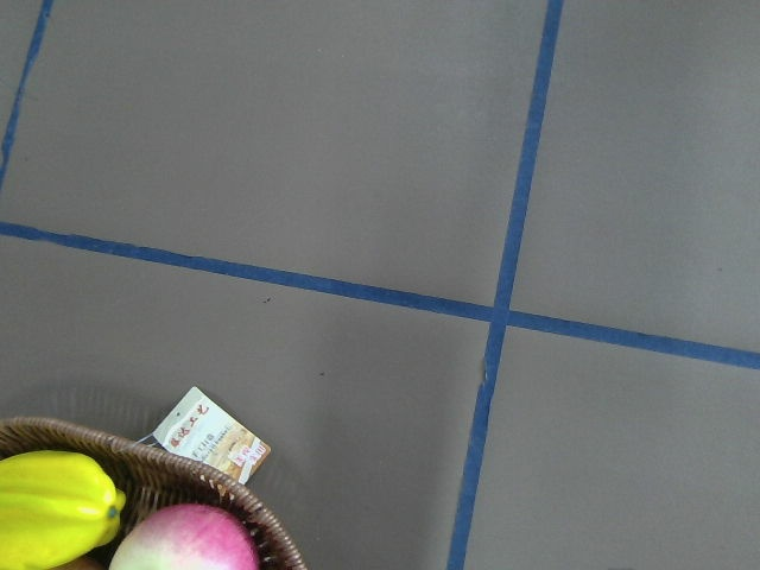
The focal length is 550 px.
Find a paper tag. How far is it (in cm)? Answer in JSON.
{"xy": [198, 432], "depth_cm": 37.0}
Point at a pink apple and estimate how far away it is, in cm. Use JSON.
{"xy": [183, 537], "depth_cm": 30.3}
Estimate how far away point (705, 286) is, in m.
0.34
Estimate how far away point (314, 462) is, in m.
0.37
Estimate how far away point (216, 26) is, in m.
0.42
